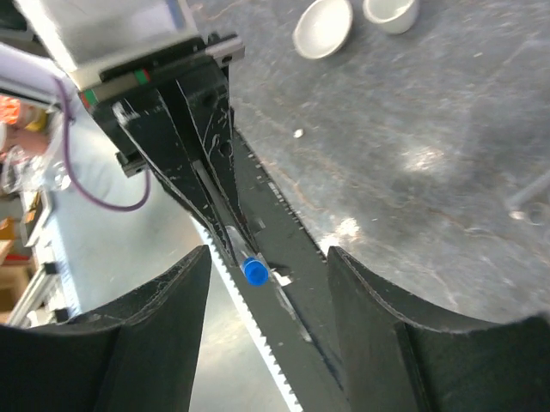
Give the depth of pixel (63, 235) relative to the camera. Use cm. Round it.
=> I'd say 69 cm.
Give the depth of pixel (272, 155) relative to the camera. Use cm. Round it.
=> I'd say 39 cm.
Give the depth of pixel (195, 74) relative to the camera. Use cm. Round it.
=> I'd say 15 cm.
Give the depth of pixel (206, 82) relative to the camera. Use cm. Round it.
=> I'd say 15 cm.
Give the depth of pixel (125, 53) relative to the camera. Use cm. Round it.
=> I'd say 14 cm.
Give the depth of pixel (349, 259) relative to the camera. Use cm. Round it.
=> I'd say 12 cm.
